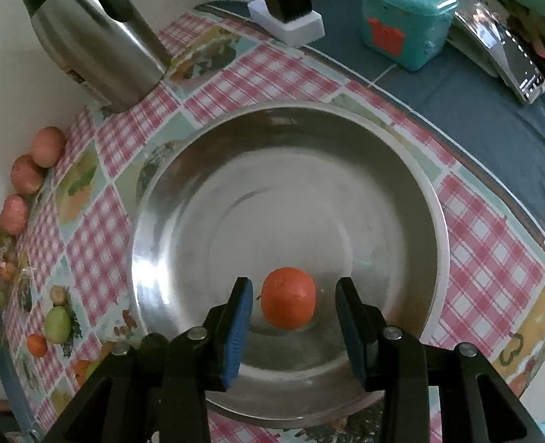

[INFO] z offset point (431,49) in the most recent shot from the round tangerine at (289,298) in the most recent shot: 3.0 cm
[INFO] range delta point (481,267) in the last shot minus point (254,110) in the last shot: -5.0 cm
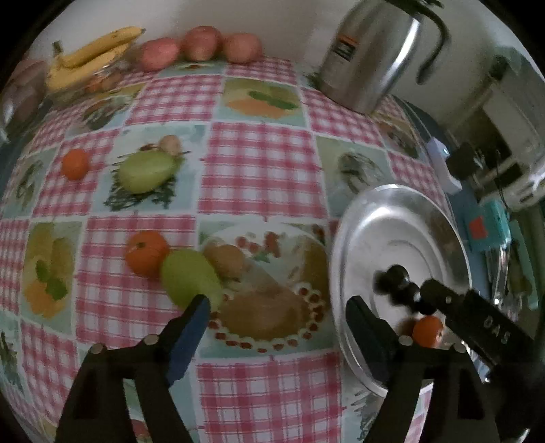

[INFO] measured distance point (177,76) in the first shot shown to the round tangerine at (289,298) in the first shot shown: 30.0 cm
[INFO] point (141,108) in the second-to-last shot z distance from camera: 28.5 cm
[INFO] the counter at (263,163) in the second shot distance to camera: 20.4 cm
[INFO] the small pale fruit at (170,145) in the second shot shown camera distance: 16.9 cm
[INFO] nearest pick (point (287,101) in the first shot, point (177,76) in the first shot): Point (287,101) in the first shot
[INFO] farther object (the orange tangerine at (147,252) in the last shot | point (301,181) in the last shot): Point (301,181) in the last shot
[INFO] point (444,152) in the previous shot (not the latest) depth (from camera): 17.2 cm
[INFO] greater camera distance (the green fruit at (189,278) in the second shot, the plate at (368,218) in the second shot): The plate
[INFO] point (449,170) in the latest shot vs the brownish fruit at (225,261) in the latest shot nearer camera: The brownish fruit at (225,261) in the latest shot
